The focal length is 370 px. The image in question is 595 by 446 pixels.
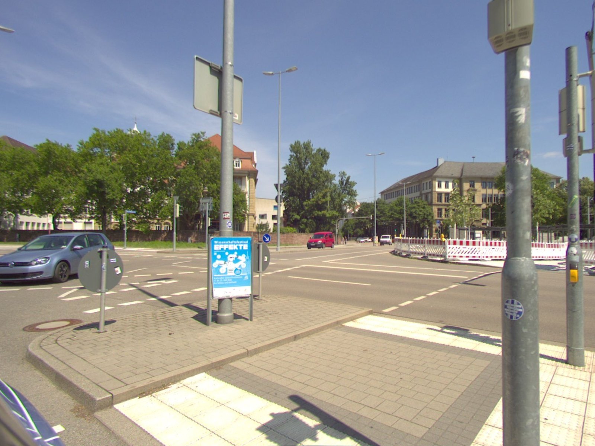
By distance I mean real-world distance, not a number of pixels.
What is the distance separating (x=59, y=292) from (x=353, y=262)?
12.2m

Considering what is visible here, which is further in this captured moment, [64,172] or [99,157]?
[64,172]

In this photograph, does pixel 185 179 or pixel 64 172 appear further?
pixel 64 172

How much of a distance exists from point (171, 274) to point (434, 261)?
42.8 ft

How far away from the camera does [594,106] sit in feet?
12.7

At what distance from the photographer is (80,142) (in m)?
61.1

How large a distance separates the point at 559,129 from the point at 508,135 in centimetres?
335

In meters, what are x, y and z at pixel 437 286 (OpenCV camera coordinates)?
(3.78, 1.66, 9.82)

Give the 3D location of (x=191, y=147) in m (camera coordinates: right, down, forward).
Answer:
(-18.51, -12.88, 65.94)

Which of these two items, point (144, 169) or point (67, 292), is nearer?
point (67, 292)

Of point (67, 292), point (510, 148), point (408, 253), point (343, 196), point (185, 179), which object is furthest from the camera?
point (343, 196)

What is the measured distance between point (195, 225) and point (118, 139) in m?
22.4

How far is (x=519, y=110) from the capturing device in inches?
67.5

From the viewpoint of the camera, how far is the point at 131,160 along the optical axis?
2402 inches

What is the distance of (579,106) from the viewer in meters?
4.00

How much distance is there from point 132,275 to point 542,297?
12.2m

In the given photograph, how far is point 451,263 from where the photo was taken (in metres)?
18.0

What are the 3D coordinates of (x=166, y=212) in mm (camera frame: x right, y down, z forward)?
(-20928, -1611, 60363)

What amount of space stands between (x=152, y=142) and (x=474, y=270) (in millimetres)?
58816

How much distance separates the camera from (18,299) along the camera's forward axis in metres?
8.69

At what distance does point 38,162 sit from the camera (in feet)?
206

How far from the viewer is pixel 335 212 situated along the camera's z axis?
77.9 meters

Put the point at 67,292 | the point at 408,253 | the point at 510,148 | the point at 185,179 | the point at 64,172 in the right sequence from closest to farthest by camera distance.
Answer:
the point at 510,148 → the point at 67,292 → the point at 408,253 → the point at 185,179 → the point at 64,172
